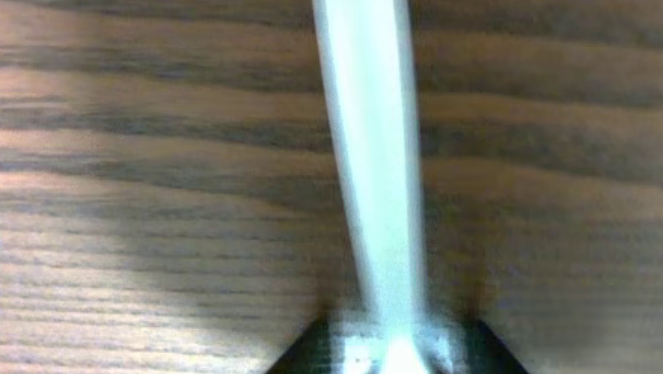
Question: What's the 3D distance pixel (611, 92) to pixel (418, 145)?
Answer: approx. 3.3cm

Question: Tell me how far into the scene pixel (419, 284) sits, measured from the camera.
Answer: approx. 9.1cm

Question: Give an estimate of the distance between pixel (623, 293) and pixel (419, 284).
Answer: approx. 4.0cm

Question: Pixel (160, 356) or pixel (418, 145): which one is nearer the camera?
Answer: pixel (418, 145)

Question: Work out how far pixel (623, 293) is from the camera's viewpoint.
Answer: approx. 8.9cm

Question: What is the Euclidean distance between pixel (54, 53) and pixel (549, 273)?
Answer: approx. 9.4cm

